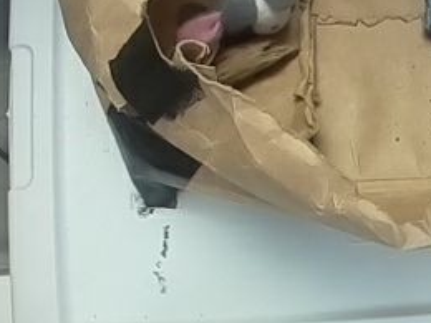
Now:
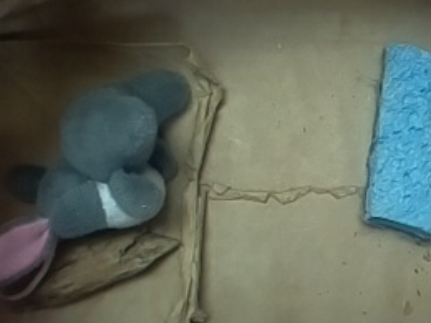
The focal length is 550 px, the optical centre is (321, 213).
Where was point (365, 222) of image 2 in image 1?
[427, 33]
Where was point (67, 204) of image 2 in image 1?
[233, 1]
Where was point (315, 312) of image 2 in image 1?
[395, 98]
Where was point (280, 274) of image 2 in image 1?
[369, 72]
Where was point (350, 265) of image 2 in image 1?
[418, 65]
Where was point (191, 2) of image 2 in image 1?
out of view
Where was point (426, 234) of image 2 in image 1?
out of view
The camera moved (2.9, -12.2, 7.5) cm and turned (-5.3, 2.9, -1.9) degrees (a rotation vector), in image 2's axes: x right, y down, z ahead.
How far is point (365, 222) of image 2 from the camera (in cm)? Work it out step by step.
Same point in image 1: (427, 33)
Lens distortion: small
Without the rotation = (427, 33) rotated by (5.3, -2.9, 1.9) degrees = (408, -20)
Disparity in y = -20 − 222 = -242 px
Pixels from centre = -20 − 213 = -233 px
Depth = (focal length × move down − pixels from centre × move ahead) / disparity = (550 × (-12.2) − (-233) × 7.5) / (-242) = (-6710 − (-1747.5)) / (-242) = -4962.5 / (-242) = 20.5 cm
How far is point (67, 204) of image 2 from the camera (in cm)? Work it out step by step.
Same point in image 1: (233, 1)
Lens distortion: too large to triangulate
Depth by eye ≈ 17.5 cm
